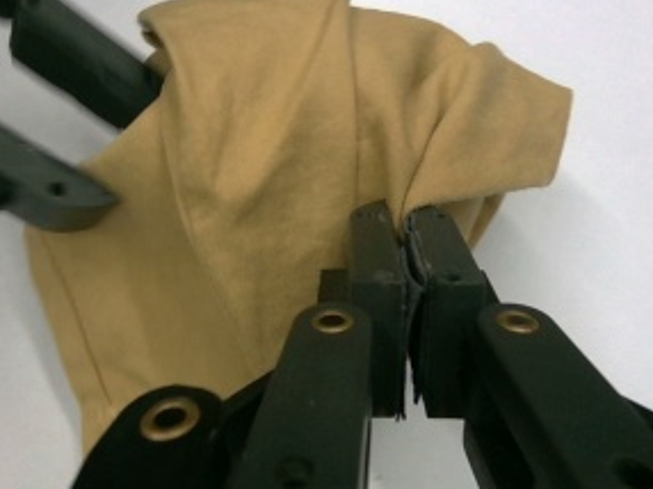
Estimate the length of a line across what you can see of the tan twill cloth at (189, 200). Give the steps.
Physical size: about 15.0 cm
Edges: (41, 295), (452, 35)
Apparent size = sqrt((452 - 41)^2 + (295 - 35)^2) = 486 px
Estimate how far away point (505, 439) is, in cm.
6.6
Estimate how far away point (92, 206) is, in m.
0.120
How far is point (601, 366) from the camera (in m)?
0.169
